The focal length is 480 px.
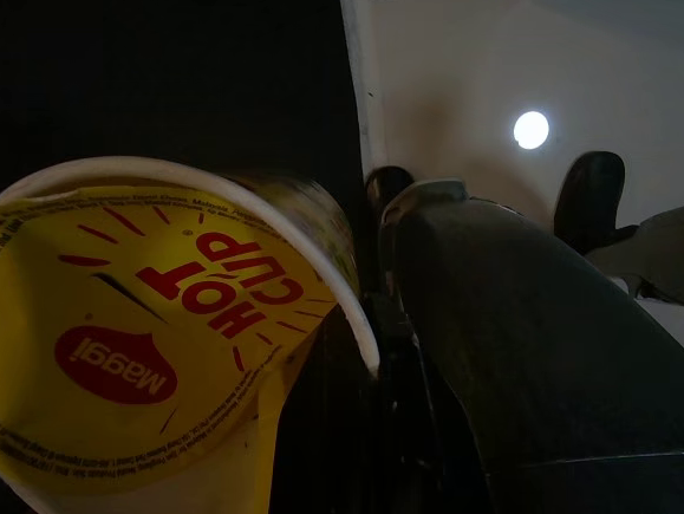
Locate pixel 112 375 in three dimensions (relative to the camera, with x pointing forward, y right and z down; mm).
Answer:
(116, -57, 29)

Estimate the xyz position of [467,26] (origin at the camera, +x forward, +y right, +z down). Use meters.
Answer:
(0.556, 0.143, -0.265)

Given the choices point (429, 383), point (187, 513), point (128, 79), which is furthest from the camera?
point (128, 79)

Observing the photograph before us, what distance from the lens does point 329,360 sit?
7.7 cm

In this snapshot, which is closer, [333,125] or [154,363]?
[154,363]

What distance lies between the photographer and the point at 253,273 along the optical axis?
4.57 inches

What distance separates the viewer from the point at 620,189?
24.05 inches

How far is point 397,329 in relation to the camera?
0.271 ft

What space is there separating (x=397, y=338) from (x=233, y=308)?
0.063m

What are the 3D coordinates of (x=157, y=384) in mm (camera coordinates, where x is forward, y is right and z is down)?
(126, -49, 34)

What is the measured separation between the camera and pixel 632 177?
2.000ft

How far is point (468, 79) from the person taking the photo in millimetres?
573

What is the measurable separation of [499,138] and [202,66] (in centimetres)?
36.4

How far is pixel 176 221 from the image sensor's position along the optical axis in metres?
0.097

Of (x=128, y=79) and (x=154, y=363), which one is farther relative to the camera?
(x=128, y=79)

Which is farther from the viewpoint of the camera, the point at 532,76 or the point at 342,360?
the point at 532,76

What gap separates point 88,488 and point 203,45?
1.762 ft

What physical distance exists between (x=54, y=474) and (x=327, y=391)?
0.239 ft

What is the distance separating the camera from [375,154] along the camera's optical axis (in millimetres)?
599

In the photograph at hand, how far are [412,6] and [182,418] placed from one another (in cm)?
54.9

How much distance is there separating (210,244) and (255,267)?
12 millimetres

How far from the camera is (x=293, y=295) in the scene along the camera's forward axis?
4.92 inches

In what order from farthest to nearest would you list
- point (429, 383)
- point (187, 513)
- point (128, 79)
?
point (128, 79) → point (187, 513) → point (429, 383)
